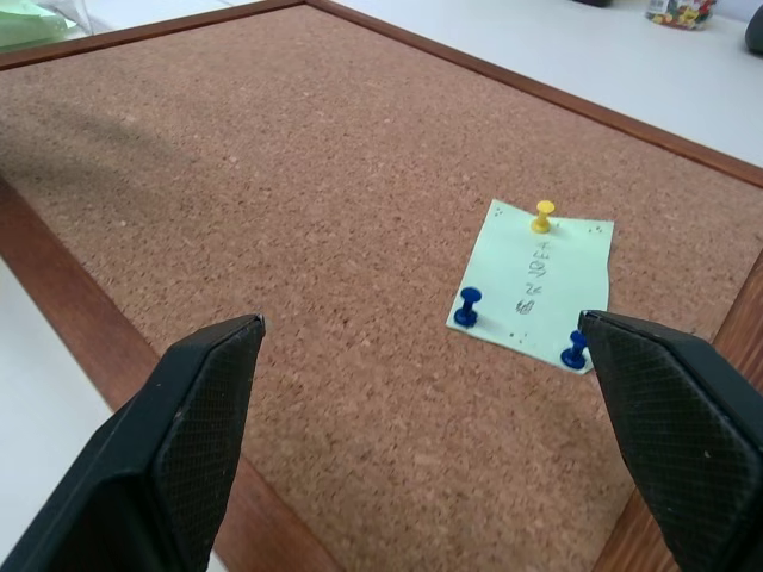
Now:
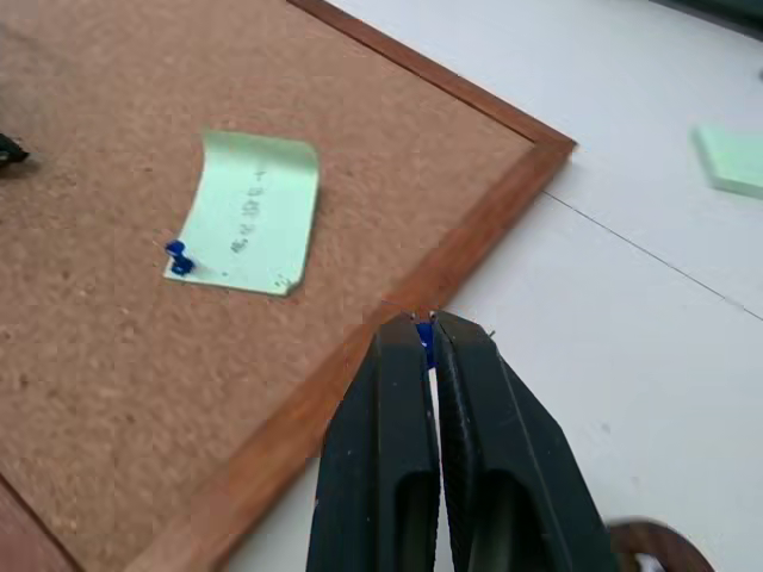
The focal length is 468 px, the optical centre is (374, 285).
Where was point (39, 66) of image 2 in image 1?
[274, 127]
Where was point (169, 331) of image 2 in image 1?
[472, 390]
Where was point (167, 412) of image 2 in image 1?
[500, 489]
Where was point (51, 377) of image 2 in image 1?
[358, 437]
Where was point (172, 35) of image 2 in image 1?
[383, 101]
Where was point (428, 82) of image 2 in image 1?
[642, 141]
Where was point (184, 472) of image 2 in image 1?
[545, 571]
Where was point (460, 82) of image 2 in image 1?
[676, 140]
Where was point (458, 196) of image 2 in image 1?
[729, 250]
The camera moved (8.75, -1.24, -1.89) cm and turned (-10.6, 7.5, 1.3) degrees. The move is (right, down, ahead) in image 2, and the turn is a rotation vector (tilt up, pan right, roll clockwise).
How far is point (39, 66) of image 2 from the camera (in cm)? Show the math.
Match in image 1: (274, 127)
Lens distortion: small
With the camera's turn undone = (274, 127) rotated by (10.6, -7.5, -1.3) degrees = (190, 17)
Shift in x = 190 − 39 = 151 px
Pixels from centre = 190 − 374 = -184 px
Depth = (focal length × move right − pixels from centre × move ahead) ÷ shift = (468 × 8.75 − (-184) × (-1.89)) ÷ 151 = (4095 − 347.76) ÷ 151 = 3747.24 ÷ 151 = 24.8 cm
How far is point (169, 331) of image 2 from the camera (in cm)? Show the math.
Match in image 1: (472, 390)
Lens distortion: small
With the camera's turn undone = (472, 390) rotated by (10.6, -7.5, -1.3) degrees = (409, 299)
Shift in x = 409 − 169 = 240 px
Pixels from centre = 409 − 374 = 35 px
Depth = (focal length × move right − pixels from centre × move ahead) ÷ shift = (468 × 8.75 − 35 × (-1.89)) ÷ 240 = (4095 − (-66.15)) ÷ 240 = 4161.15 ÷ 240 = 17.3 cm
